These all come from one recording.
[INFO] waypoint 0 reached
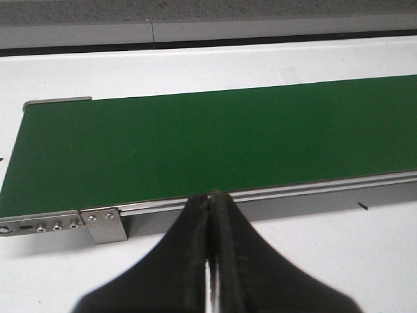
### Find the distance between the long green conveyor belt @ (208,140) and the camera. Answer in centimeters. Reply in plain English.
The long green conveyor belt @ (208,140) is at a depth of 35.8 centimeters.

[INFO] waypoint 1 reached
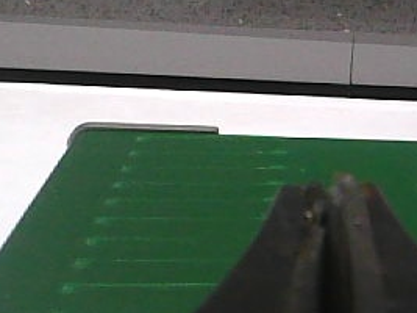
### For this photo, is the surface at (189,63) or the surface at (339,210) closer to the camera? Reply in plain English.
Checking the surface at (189,63) against the surface at (339,210), the one with less depth is the surface at (339,210).

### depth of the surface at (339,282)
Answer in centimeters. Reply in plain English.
The surface at (339,282) sits 10.5 centimeters from the camera.

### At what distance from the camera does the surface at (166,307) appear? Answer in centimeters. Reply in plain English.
The image puts the surface at (166,307) at a depth of 30.3 centimeters.

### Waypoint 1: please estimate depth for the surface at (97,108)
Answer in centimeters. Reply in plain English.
Along the camera's viewing axis, the surface at (97,108) is 61.3 centimeters out.

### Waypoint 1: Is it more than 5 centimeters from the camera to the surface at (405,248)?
yep

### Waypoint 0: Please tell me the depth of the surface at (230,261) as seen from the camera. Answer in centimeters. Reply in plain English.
Looking through the camera, the surface at (230,261) is about 7.5 centimeters away.

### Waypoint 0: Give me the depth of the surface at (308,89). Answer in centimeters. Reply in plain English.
Along the camera's viewing axis, the surface at (308,89) is 42.0 centimeters out.

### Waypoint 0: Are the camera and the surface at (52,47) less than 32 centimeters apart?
nope

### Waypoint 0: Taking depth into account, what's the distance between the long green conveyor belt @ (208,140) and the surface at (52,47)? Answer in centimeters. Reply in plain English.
The actual distance between the long green conveyor belt @ (208,140) and the surface at (52,47) is close to 37.4 centimeters.

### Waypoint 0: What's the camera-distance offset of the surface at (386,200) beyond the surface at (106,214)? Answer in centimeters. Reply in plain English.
The offset in depth of the surface at (386,200) relative to the surface at (106,214) is 9.2 centimeters.

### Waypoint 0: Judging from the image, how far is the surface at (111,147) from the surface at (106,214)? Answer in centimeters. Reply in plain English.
The surface at (111,147) and the surface at (106,214) sit about 7.7 centimeters from each other.

